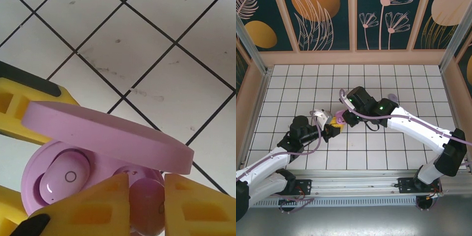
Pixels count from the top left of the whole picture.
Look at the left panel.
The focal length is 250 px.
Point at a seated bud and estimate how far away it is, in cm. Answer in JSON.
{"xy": [59, 181], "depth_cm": 9.2}
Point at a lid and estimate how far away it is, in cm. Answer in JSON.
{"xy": [105, 135], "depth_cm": 6.9}
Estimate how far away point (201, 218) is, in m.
0.069
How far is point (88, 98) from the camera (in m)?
0.334
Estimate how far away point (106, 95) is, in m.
0.331
